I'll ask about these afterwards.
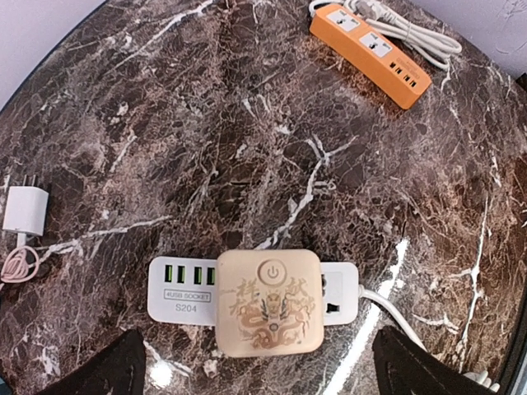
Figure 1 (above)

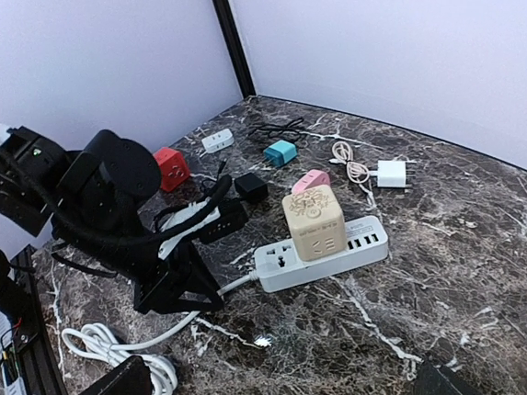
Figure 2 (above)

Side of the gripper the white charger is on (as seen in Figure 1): left
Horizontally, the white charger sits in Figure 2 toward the right.
